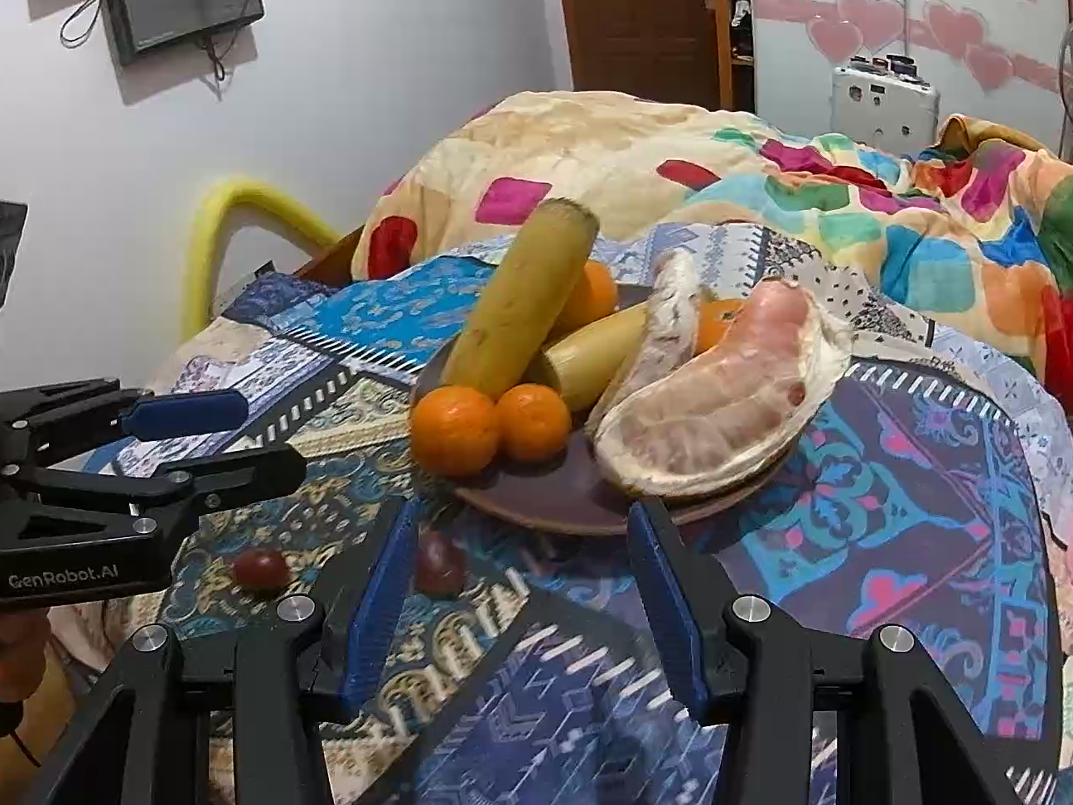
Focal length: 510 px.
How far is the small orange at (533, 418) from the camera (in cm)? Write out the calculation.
Actual size ≈ 3.3 cm
Edges: (529, 384), (540, 462)
Size in pixels = sqrt((540 - 529)^2 + (462 - 384)^2) = 79 px
Depth = focal length * actual size / size in pixels = 510 * 3.3 / 79 = 21.3 cm
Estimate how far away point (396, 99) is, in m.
1.541
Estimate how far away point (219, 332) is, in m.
0.601
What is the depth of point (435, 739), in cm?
13.6
